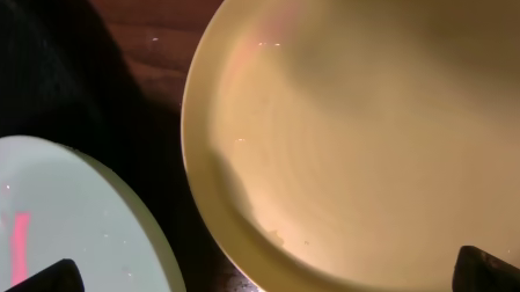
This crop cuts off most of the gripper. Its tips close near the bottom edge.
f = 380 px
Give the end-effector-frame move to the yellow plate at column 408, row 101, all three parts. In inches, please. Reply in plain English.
2.7 inches to the right, 0.7 inches up and 3.7 inches forward to reach the yellow plate.
